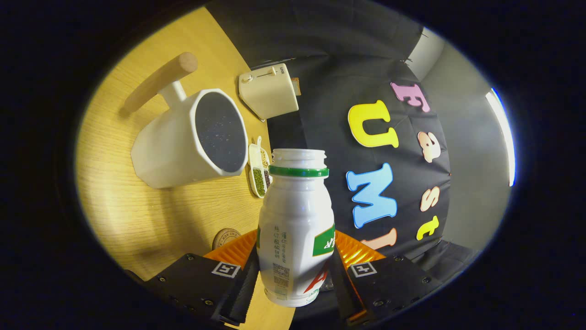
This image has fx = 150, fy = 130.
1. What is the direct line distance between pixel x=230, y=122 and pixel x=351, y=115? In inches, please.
29 inches
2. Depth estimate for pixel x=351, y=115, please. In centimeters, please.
71 centimeters
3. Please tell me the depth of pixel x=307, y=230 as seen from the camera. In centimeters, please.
8 centimeters
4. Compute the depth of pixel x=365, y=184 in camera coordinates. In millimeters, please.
709 millimeters
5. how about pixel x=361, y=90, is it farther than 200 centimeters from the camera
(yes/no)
no
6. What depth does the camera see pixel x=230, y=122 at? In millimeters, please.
124 millimeters
